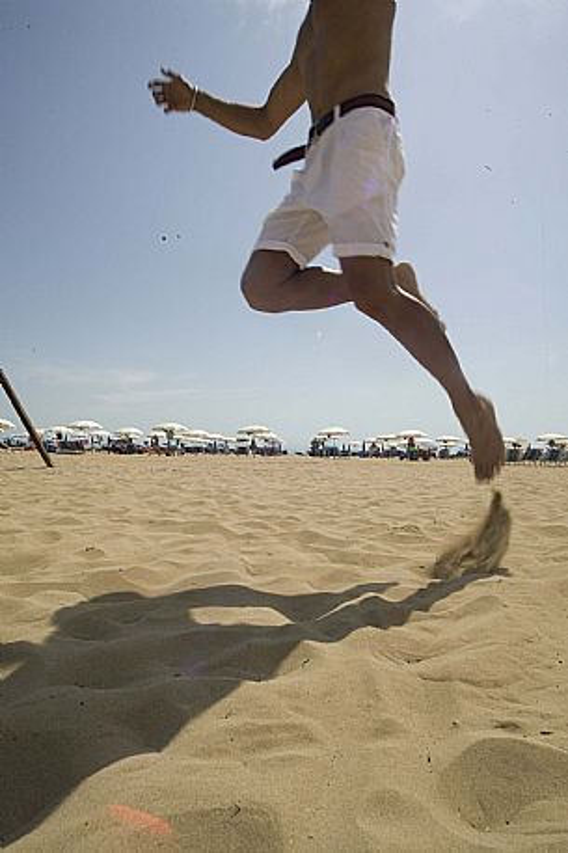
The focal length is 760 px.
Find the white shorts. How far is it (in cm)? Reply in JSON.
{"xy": [343, 192], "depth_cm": 177.6}
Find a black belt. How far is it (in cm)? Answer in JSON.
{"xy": [330, 121], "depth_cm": 184.1}
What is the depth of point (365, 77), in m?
1.833
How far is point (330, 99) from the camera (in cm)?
186.2
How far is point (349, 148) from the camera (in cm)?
178.6
